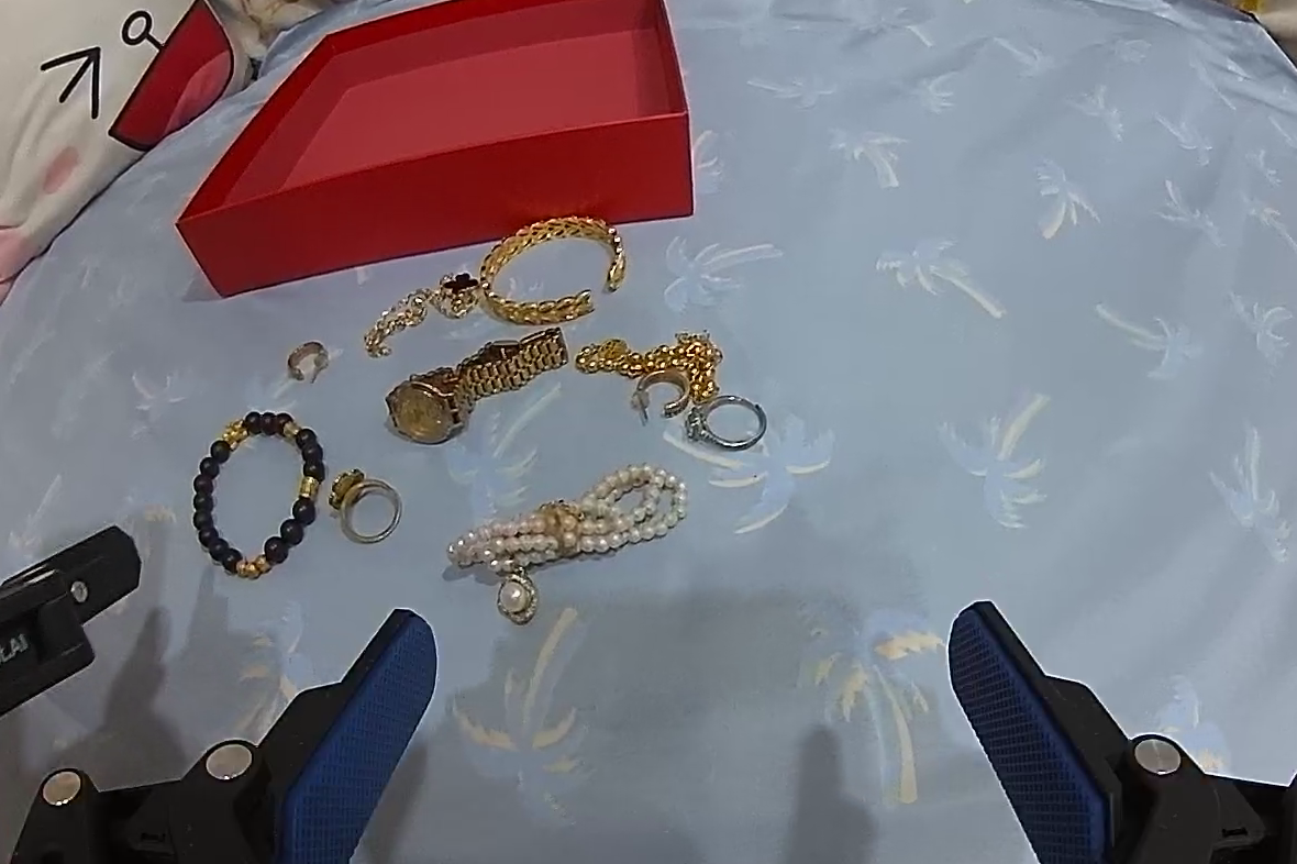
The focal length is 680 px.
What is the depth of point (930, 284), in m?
0.249
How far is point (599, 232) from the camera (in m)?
0.272
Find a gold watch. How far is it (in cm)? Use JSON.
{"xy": [430, 406], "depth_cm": 20.8}
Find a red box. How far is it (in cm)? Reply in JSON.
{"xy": [467, 118], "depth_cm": 35.3}
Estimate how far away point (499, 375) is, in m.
0.223
